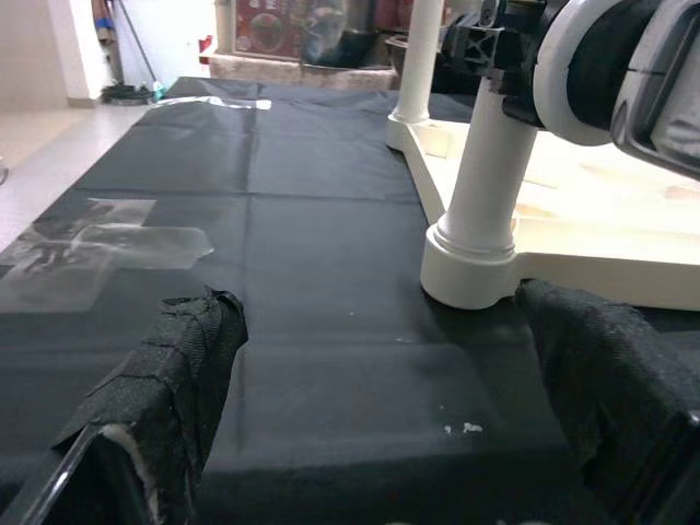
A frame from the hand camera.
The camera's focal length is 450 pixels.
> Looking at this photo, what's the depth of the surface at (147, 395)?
2.4 in
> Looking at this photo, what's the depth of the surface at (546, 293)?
3.7 in
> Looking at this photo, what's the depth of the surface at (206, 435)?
3.1 in
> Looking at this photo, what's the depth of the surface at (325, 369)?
8.1 in
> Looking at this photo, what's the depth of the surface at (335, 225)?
13.3 in
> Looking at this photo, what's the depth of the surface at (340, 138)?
21.6 in
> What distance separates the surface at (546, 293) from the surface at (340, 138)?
19.1 in
